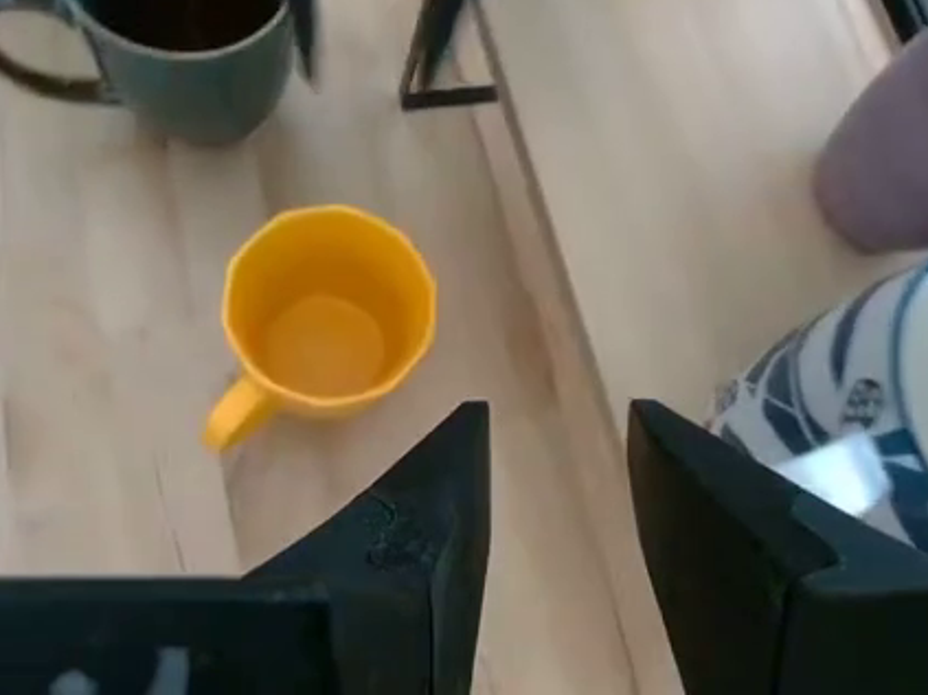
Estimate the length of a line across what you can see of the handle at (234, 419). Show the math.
True span ~ 3.3 cm
Edge pixels: (211, 446), (262, 389)
Span in the image = sqrt((262 - 211)**2 + (446 - 389)**2) = 76 px
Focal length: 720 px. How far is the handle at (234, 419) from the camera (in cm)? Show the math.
Depth = focal length * true span / span in the image = 720 * 3.3 / 76 = 31.3 cm
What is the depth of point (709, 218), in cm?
30.2
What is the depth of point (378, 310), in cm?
38.1
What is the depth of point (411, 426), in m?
0.389
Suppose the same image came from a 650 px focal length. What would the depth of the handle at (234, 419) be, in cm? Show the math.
Depth = focal length * true span / span in the image = 650 * 3.3 / 76 = 28.2 cm
